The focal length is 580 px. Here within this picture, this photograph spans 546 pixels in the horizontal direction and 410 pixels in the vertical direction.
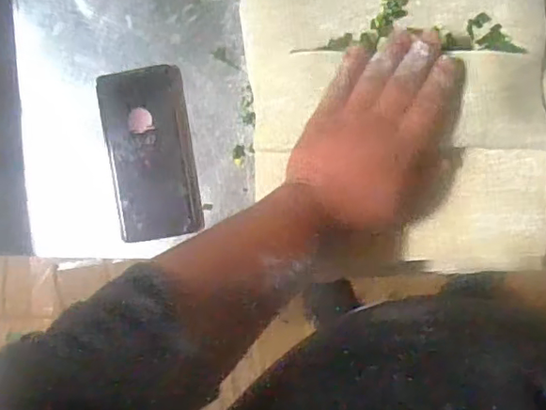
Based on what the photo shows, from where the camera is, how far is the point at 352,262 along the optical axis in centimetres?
42.4

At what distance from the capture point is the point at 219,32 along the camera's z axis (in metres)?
0.564

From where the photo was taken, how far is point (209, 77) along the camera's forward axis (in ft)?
1.846

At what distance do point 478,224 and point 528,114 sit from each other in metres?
0.100

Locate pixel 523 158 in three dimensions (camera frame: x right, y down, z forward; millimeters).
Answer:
(211, -40, 474)

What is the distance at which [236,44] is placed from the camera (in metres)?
0.561

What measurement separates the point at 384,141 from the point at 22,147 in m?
0.359

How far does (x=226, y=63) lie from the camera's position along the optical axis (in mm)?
561

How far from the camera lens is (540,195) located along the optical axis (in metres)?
0.481

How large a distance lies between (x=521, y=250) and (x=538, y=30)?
188mm

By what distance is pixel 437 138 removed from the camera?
1.450 ft

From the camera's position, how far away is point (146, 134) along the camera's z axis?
565mm

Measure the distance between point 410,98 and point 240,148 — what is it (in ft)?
0.625

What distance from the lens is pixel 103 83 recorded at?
1.858ft

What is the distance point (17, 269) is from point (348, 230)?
342 millimetres

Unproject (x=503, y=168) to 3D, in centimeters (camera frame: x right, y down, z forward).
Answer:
(19.5, -3.1, 47.8)

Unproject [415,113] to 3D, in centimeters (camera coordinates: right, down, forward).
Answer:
(10.9, -7.0, 43.0)

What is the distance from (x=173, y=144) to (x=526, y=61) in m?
0.325
